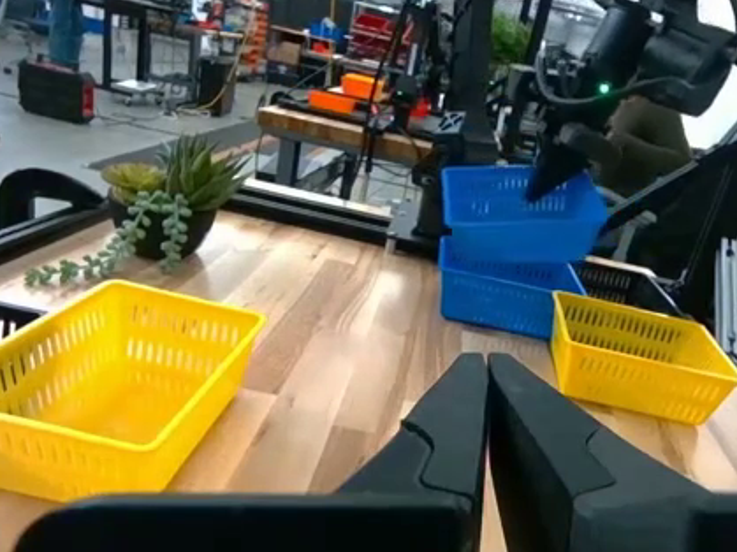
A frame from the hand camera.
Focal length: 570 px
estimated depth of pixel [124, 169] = 588 mm
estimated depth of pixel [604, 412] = 445 mm
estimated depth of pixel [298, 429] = 381 mm
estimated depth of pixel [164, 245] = 562 mm
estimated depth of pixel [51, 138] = 4024 mm
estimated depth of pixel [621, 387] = 436 mm
